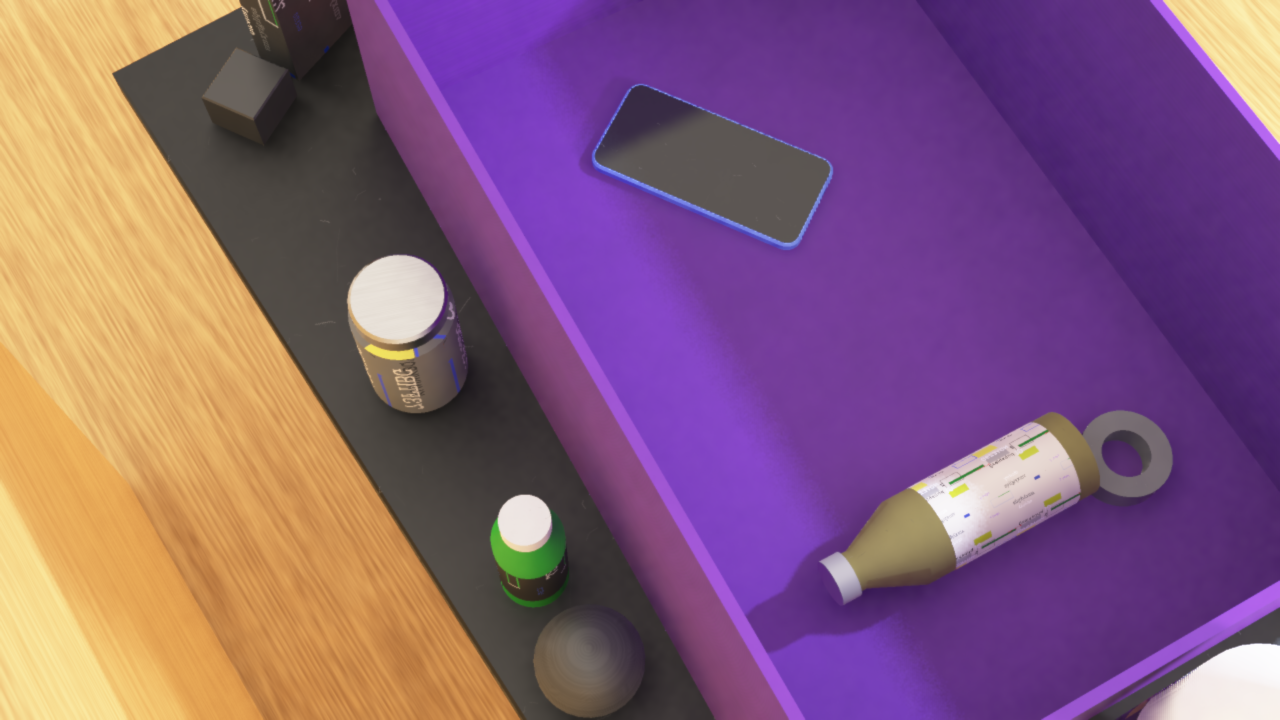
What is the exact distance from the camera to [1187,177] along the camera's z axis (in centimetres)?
94.6

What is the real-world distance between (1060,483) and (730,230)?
28.5 cm

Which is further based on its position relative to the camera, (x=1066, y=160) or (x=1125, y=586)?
(x=1066, y=160)

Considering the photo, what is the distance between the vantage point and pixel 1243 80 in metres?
1.90

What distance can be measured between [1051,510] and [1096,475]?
0.04m

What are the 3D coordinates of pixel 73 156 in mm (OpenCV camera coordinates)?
(-670, -241, 1844)

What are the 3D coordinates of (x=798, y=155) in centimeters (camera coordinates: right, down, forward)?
(11.1, -14.4, 109.7)

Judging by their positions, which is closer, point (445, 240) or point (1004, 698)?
point (1004, 698)

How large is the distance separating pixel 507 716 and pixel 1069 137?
858 millimetres

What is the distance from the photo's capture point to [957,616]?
3.204 ft

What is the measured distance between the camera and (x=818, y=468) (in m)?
1.01

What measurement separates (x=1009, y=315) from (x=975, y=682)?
0.830 feet

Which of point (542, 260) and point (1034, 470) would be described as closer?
point (1034, 470)

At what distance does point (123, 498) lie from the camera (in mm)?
1546

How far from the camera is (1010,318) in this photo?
105.8 cm

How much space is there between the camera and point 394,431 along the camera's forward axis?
40.33 inches

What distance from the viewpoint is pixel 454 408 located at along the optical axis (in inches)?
40.60
